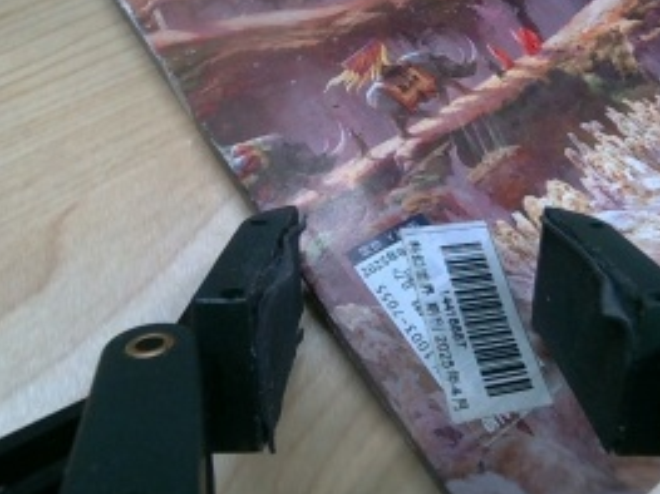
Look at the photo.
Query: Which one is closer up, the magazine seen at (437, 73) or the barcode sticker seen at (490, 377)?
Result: the barcode sticker
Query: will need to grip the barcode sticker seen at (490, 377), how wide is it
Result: 1.6 cm
